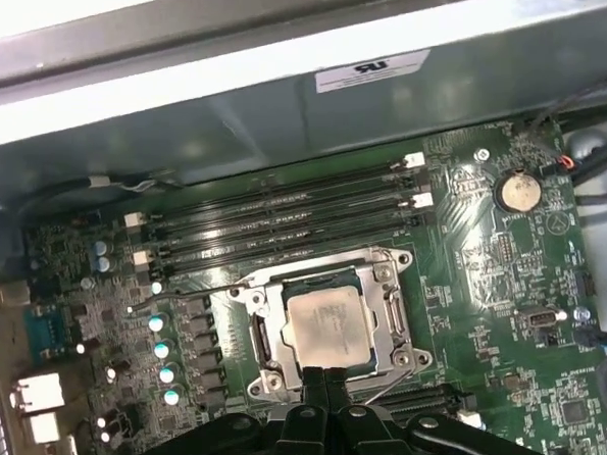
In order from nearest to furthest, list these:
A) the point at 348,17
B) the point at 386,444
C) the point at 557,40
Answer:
the point at 348,17 → the point at 386,444 → the point at 557,40

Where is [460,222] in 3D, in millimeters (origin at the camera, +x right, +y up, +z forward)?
(85, 2, 219)

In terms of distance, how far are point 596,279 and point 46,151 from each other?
0.275 metres

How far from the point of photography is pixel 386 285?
0.709 feet

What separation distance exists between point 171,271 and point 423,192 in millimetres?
143

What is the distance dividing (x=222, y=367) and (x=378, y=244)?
11.0 cm

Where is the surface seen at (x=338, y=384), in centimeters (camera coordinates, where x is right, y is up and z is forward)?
(1.2, -5.3, 13.7)

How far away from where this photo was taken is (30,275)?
0.209 metres

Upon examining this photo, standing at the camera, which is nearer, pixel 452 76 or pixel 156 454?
pixel 156 454

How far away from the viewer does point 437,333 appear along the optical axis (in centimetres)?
22.0

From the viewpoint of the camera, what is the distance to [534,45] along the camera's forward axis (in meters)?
0.117

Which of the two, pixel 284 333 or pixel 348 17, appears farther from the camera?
pixel 284 333

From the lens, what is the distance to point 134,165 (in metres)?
0.173

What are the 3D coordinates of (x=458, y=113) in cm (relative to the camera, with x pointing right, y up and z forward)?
(7.2, 5.3, 19.0)

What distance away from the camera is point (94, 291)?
22.6 cm

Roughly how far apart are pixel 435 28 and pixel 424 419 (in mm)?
94

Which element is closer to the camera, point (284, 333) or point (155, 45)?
point (155, 45)

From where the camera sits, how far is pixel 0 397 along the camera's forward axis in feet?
0.631

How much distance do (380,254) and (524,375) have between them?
103 millimetres

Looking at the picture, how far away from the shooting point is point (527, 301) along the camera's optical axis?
0.219 metres

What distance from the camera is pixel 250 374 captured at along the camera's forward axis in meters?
0.224

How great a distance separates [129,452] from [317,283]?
0.145 meters

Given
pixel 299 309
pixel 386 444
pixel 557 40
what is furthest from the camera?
pixel 299 309
